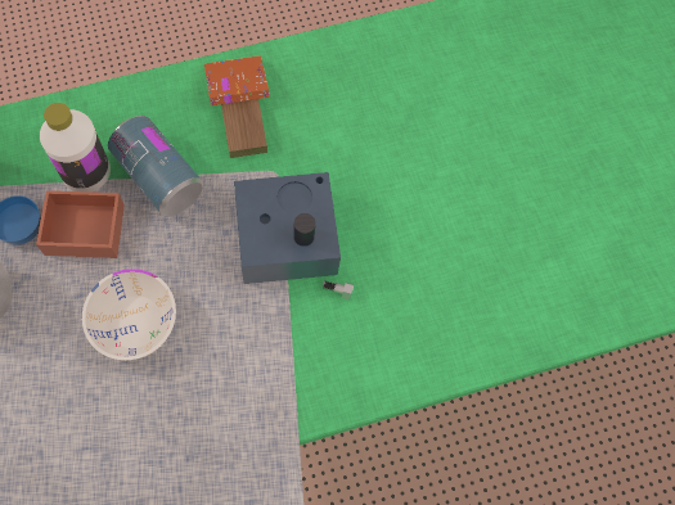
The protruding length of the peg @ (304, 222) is 4 cm.
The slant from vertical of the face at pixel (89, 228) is 90 degrees.
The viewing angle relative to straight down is 21 degrees.
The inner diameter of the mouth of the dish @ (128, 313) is 10 cm.
